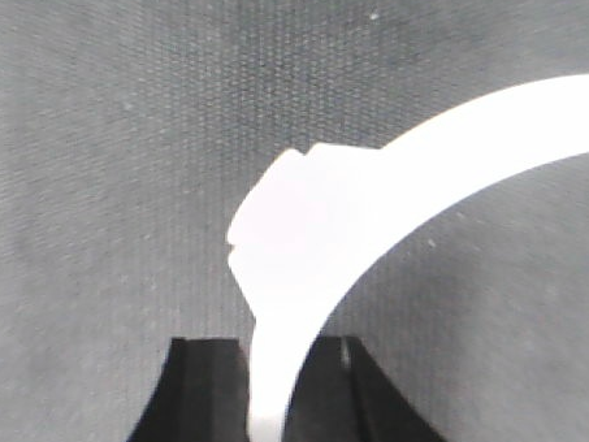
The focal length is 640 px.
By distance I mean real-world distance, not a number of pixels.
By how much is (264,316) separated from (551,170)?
11.9 centimetres

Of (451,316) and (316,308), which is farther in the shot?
(451,316)

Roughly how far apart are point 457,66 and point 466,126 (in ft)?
0.279

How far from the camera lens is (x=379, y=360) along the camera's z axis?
20.0 centimetres

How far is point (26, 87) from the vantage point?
18.1 centimetres

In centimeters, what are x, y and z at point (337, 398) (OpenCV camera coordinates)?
(0.6, 2.7, 9.9)

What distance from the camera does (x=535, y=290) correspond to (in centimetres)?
19.4

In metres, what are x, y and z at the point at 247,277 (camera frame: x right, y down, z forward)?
(-0.008, 0.009, 0.104)

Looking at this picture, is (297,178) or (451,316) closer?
(297,178)

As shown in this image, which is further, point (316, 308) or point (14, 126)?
point (14, 126)

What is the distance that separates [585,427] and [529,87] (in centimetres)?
10.2

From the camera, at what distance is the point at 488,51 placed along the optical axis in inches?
7.11

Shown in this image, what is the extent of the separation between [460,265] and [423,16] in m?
0.072

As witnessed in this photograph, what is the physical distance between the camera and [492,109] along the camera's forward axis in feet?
0.342

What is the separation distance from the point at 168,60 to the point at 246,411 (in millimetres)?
114

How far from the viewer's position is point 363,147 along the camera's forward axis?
185 mm

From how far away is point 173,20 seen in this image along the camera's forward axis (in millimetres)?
177

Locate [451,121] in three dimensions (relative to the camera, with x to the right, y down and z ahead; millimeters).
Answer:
(25, -16, 103)

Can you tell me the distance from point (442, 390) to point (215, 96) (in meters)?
0.112

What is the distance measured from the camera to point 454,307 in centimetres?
19.6

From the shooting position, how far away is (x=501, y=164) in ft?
0.335
